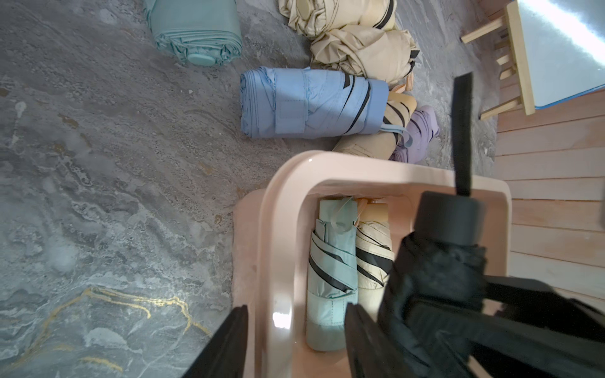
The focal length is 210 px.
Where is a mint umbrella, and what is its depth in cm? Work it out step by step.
Position in the image: (331, 261)
Edges: (308, 273), (357, 275)
Apparent size = sqrt((357 - 308)^2 + (275 - 273)^2) = 49 px
Actual size: about 4.8 cm
Distance from the camera = focal length * actual size / apparent size = 210 * 4.8 / 49 = 20.6 cm
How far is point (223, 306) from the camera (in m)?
0.212
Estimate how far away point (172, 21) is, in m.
0.154
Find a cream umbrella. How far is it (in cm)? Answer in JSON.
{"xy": [373, 250], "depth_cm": 21.5}
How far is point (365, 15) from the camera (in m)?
0.232
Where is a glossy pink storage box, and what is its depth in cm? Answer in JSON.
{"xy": [285, 203], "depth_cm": 8.9}
